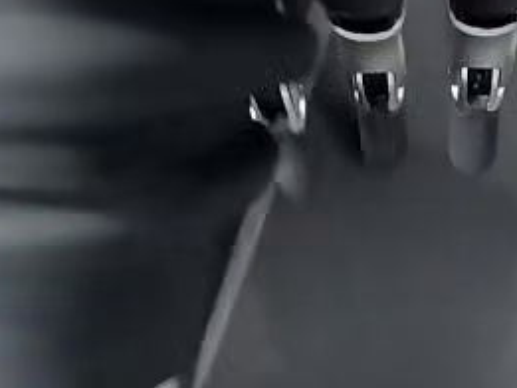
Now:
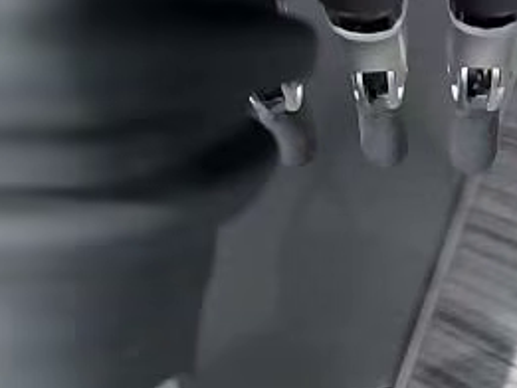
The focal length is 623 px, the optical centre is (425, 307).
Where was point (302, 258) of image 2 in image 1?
out of view
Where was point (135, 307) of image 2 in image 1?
on the gripper
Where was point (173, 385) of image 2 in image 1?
on the gripper
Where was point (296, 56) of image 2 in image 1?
on the gripper
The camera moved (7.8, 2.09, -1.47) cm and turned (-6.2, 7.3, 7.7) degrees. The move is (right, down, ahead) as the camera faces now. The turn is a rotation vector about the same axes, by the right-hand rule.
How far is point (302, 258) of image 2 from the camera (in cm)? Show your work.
In image 1: out of view, so can't triangulate
Estimated depth ~ 34.8 cm
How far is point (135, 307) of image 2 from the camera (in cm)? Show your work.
In image 1: it moves with the camera, so can't triangulate
Estimated depth ~ 6.2 cm
